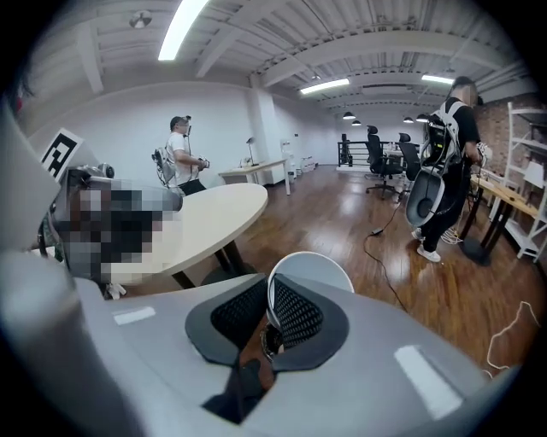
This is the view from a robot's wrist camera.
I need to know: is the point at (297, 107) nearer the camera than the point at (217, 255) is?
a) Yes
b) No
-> b
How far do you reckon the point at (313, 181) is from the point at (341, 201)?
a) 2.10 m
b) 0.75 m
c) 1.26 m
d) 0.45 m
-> c
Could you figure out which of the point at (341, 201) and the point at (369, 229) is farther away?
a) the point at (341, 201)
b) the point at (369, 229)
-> a
